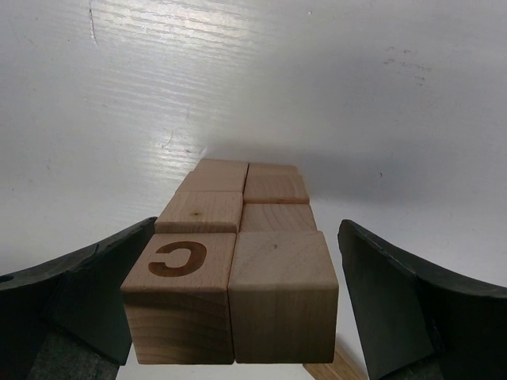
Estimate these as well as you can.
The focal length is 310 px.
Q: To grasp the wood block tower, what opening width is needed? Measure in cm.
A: 5.8
